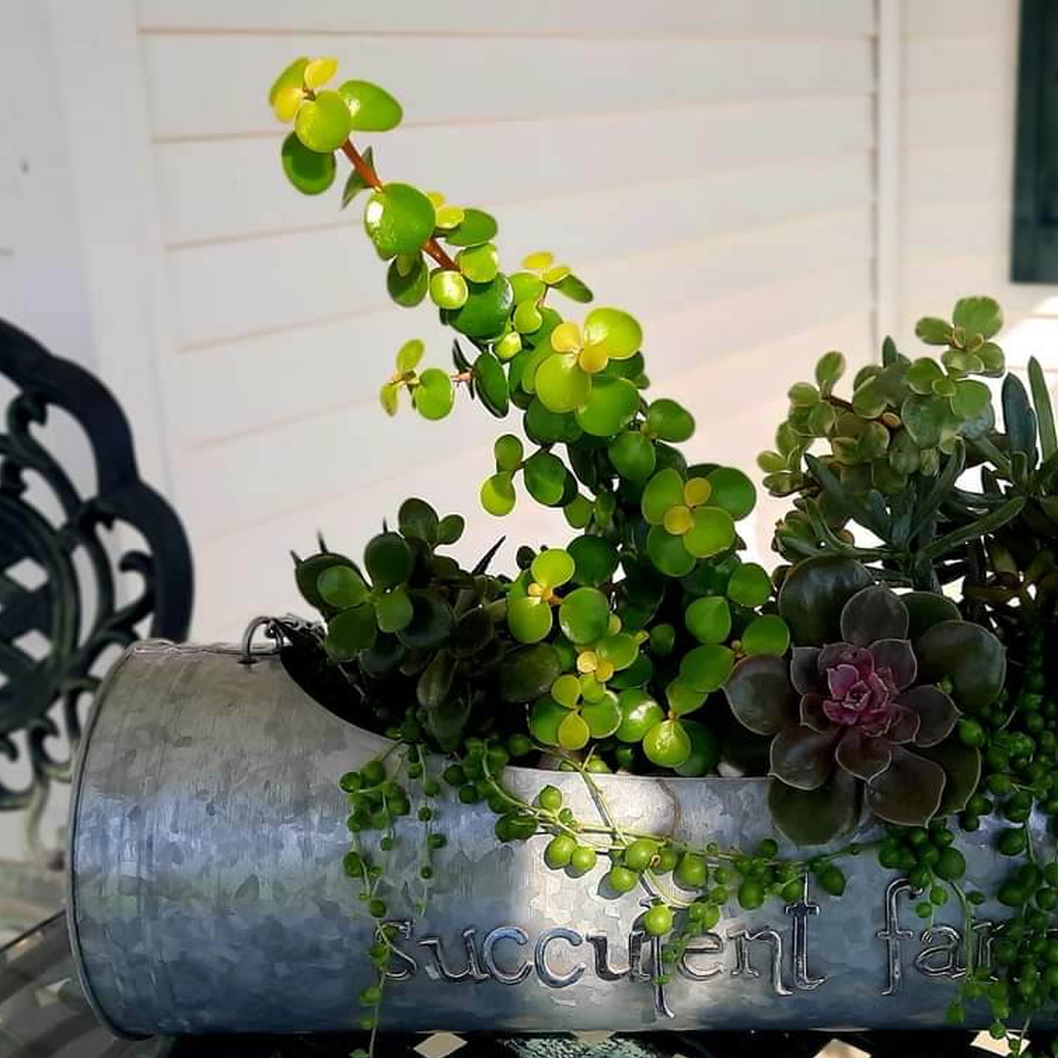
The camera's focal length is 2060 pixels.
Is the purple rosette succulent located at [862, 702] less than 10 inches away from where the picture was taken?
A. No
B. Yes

A

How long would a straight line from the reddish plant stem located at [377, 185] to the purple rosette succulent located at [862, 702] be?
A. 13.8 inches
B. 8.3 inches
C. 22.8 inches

B

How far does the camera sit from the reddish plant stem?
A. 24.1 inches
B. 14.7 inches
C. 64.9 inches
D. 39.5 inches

A

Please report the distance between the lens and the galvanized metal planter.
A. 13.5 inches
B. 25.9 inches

B

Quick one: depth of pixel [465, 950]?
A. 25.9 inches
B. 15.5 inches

A

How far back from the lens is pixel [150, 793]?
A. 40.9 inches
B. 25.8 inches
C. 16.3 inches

B

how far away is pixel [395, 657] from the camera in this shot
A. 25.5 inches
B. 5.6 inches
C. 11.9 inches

A

